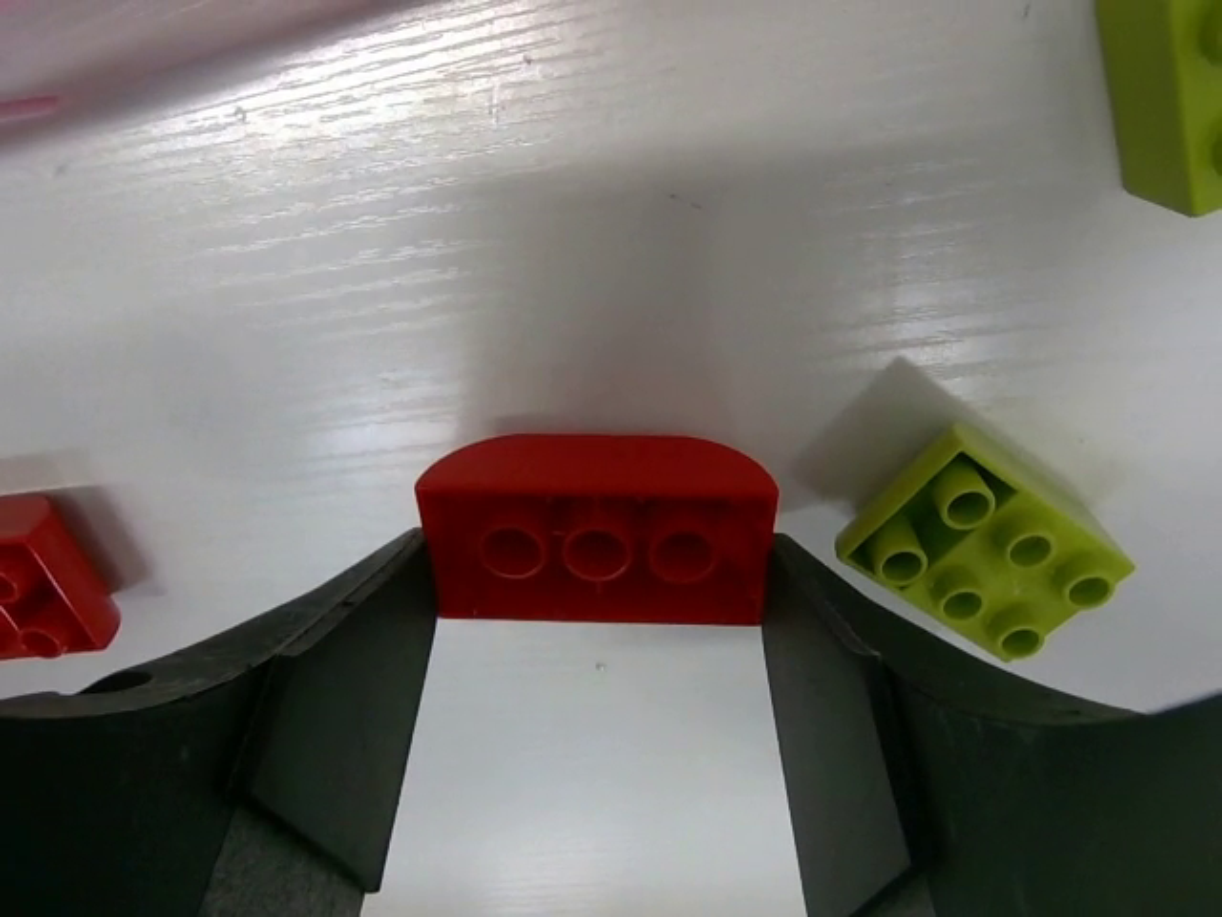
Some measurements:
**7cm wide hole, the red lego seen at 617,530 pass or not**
yes

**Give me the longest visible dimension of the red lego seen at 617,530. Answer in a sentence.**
I'd put the red lego seen at 617,530 at 6cm.

